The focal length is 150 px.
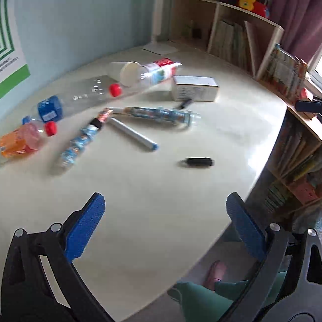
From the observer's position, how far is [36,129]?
0.763 feet

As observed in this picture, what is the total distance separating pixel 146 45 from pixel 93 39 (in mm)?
249

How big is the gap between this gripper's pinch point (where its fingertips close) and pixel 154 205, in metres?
0.100

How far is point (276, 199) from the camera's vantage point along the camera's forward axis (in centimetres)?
78.3

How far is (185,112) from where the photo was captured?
291 mm

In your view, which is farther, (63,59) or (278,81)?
(278,81)

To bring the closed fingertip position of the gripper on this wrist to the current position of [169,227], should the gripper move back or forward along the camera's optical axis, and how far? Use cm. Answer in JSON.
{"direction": "forward", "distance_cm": 7.6}

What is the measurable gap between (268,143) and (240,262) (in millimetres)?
902

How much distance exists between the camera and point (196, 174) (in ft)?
0.831

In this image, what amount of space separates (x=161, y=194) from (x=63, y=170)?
18.6 centimetres

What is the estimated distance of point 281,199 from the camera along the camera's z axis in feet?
2.469

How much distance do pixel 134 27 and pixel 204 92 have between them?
1.673 feet

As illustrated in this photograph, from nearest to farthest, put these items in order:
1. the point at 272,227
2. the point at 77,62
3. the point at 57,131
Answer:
the point at 272,227, the point at 57,131, the point at 77,62

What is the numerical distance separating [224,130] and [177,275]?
11.45 inches

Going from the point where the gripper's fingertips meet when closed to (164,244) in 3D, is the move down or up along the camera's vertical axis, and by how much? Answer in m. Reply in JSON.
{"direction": "down", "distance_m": 0.089}

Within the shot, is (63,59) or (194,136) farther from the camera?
(63,59)

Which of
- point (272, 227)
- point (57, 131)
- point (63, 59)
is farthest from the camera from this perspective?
point (63, 59)

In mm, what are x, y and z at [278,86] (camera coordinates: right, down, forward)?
(517, -323, 464)

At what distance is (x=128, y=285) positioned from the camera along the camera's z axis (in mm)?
159

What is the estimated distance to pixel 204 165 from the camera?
26.1 cm

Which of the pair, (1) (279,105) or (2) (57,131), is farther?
(1) (279,105)

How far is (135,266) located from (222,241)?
0.883m

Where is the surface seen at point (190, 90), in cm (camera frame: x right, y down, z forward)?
(6.8, -16.4, 32.4)

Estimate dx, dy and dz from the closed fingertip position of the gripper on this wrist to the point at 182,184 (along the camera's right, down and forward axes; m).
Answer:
(0.031, 0.007, 0.112)

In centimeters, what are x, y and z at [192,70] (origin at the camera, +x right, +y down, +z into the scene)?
(10.6, -30.1, 44.1)

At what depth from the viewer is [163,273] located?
17.2cm

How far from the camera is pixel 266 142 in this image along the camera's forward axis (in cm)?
29.9
